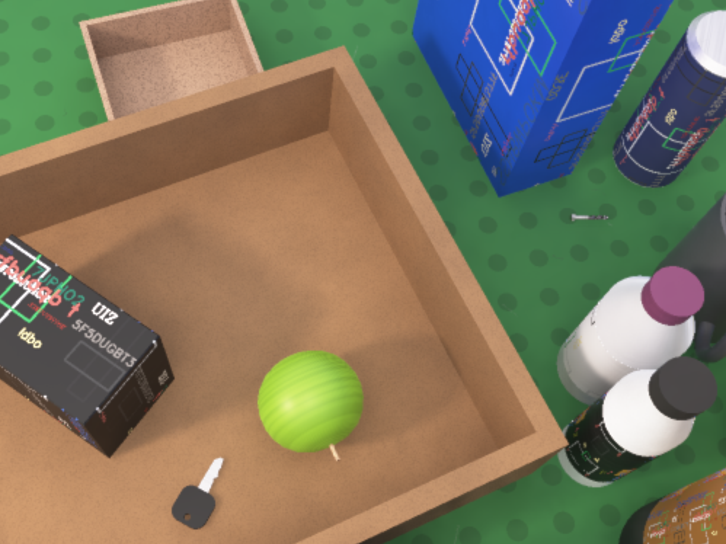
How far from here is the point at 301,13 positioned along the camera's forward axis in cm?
68.9

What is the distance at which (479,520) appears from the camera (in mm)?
527

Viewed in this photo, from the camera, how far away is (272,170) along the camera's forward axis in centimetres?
61.9

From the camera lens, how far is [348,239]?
23.66 inches

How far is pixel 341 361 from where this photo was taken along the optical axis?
0.51 meters

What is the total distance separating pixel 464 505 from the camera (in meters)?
0.53

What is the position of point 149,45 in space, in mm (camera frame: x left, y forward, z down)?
(163, 655, -171)

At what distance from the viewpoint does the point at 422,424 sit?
0.55 metres

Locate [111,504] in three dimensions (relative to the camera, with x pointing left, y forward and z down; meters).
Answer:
(0.153, 0.507, 0.141)

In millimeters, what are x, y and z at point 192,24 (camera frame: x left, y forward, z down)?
(128, 651, -186)

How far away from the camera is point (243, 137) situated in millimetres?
597

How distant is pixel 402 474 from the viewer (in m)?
0.53
